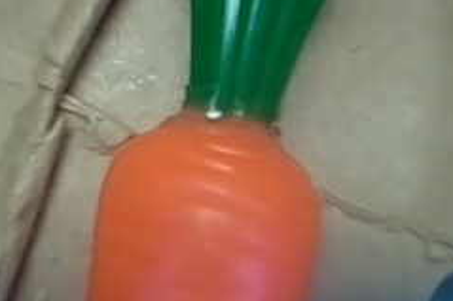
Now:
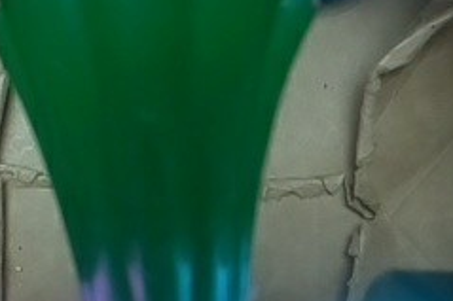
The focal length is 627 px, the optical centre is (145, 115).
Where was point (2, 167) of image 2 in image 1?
[73, 103]
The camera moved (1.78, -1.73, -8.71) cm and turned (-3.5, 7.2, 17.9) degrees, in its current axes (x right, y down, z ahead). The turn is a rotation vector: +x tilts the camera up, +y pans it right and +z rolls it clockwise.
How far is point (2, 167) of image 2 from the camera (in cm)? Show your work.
Match in image 1: (73, 103)
Lens distortion: small
With the camera's turn undone = (73, 103) rotated by (3.5, -7.2, -17.9) degrees = (-14, 100)
Parallax in y = 100 - 167 = -67 px
Pixels from centre = 100 - 115 = -15 px
Depth = (focal length · move down - pixels from centre · move ahead) / parallax = (627 · (-1.73) - (-15) · (-8.71)) / (-67) = (-1084.71 - 130.65) / (-67) = -1215.36 / (-67) = 18.1 cm
